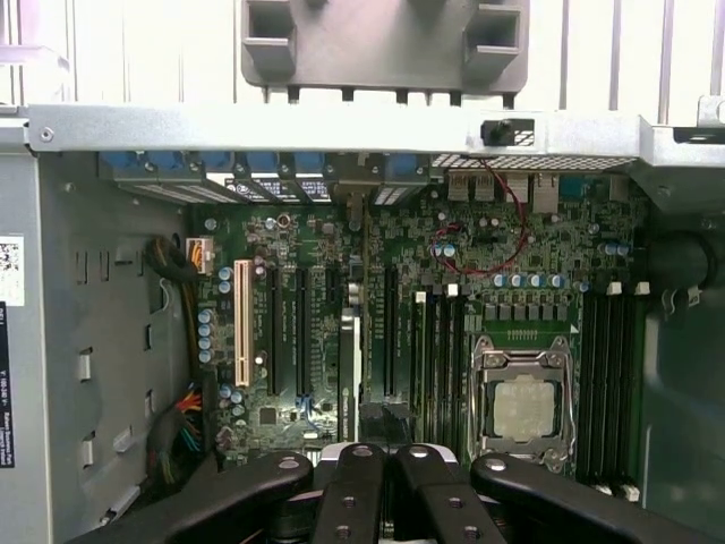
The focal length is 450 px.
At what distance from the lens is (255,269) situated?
307 millimetres

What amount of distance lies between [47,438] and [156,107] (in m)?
0.13

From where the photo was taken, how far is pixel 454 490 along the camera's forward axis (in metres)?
0.09

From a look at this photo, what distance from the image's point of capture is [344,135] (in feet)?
0.53

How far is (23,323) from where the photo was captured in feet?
0.54

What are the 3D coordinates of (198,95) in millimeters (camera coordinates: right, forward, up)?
(-118, 321, 132)

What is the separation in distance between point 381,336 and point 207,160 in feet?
0.57

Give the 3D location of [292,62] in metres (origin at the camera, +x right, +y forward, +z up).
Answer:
(-0.047, 0.305, 0.148)

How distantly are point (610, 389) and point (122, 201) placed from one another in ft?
1.11

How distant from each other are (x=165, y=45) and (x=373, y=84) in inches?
5.98

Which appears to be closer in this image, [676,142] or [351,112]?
[351,112]

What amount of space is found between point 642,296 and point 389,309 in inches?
7.02

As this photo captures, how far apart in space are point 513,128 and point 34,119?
0.566 ft

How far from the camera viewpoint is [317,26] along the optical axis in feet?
1.05

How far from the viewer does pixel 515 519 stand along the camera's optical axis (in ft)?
0.31

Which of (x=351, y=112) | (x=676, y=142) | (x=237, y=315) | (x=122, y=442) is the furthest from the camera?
(x=237, y=315)

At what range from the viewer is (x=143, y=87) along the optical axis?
31.9cm

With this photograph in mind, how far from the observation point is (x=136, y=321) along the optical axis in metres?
0.24

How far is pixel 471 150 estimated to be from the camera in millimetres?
163

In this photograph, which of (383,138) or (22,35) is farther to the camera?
(22,35)

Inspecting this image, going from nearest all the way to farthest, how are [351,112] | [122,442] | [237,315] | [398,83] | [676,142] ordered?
[351,112], [676,142], [122,442], [237,315], [398,83]

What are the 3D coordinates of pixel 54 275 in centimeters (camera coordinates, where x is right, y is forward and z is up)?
(-12.0, 17.3, 0.0)
